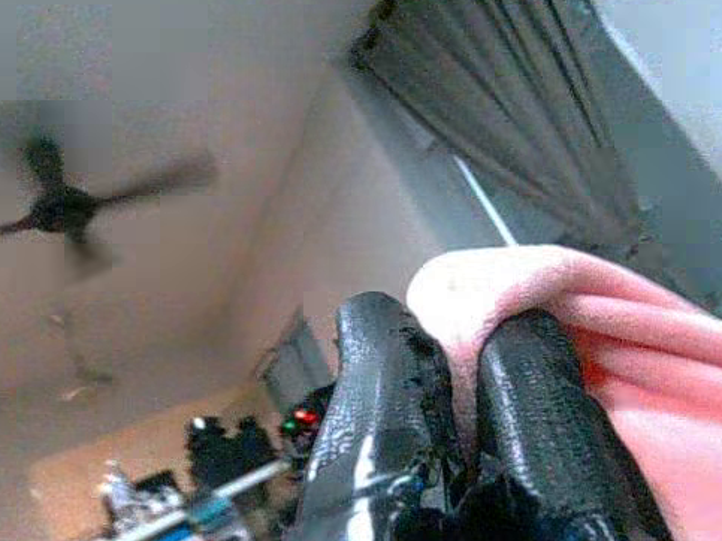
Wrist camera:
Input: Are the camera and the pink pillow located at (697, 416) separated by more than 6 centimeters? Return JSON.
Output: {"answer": true}
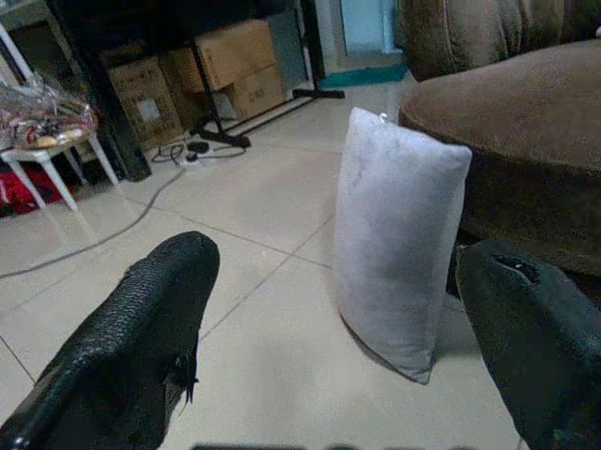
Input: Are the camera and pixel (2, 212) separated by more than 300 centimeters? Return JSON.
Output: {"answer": false}
